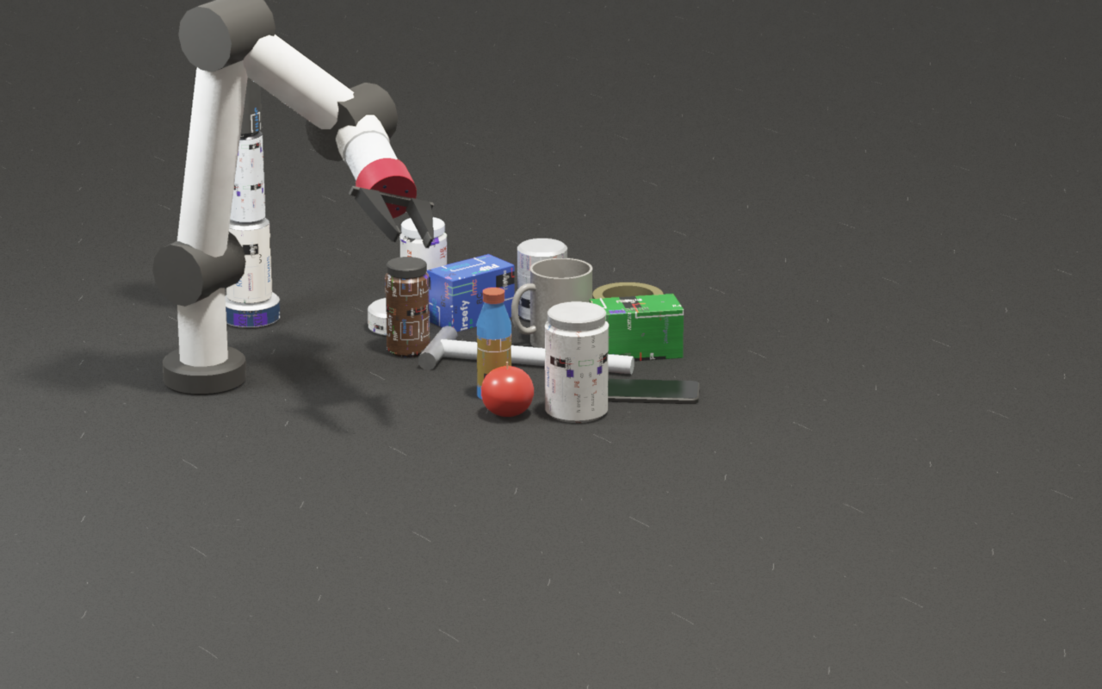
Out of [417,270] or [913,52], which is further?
[913,52]

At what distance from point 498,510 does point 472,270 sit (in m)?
0.69

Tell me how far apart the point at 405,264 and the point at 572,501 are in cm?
59.2

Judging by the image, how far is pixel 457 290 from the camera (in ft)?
13.77

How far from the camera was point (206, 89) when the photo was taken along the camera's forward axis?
12.555 feet

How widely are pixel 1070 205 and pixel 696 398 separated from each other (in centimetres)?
110.0

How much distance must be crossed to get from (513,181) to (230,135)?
43.54 inches

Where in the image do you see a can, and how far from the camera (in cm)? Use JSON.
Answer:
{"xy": [249, 182], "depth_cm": 416.5}

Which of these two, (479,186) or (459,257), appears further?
(479,186)

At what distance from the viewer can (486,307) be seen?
12.891ft

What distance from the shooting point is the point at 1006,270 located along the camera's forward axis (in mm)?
4469

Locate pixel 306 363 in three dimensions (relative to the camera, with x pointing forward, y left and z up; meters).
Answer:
(4.099, 0.349, -0.028)

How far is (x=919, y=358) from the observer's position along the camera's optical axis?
13.500ft

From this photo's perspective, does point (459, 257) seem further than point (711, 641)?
Yes

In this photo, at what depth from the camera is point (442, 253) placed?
4.25m

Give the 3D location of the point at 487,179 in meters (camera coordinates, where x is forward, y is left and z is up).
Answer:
(4.912, 0.108, 0.282)

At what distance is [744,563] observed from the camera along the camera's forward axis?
3472 mm

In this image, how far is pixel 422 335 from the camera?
411.2 centimetres
